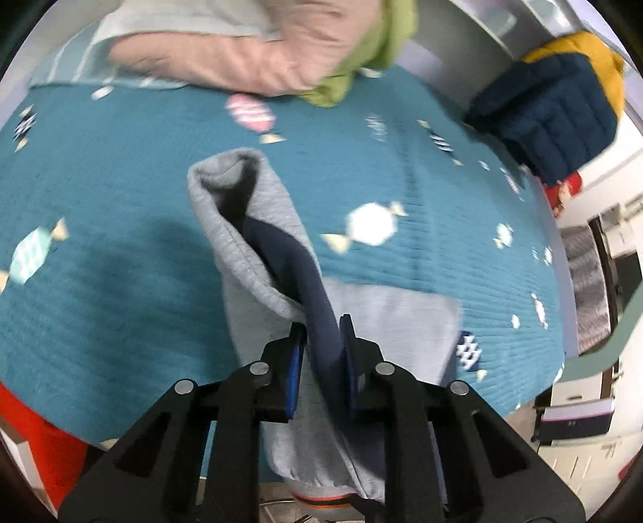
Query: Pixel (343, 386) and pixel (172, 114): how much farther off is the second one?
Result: Subtracting the depth of pixel (343, 386) from that of pixel (172, 114) gives 19.7 cm.
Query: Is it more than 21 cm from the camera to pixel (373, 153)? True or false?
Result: true
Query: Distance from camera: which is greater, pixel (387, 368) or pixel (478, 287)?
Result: Between pixel (387, 368) and pixel (478, 287), the more distant from the lens is pixel (478, 287).
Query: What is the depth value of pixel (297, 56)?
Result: The depth of pixel (297, 56) is 29.4 cm.
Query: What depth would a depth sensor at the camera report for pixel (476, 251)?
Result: The estimated depth of pixel (476, 251) from the camera is 46.5 cm.
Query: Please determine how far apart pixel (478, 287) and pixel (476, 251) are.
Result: The segment joining pixel (478, 287) and pixel (476, 251) has a length of 8.7 cm.
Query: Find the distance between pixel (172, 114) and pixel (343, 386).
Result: The Euclidean distance from pixel (172, 114) to pixel (343, 386) measures 42.1 cm.
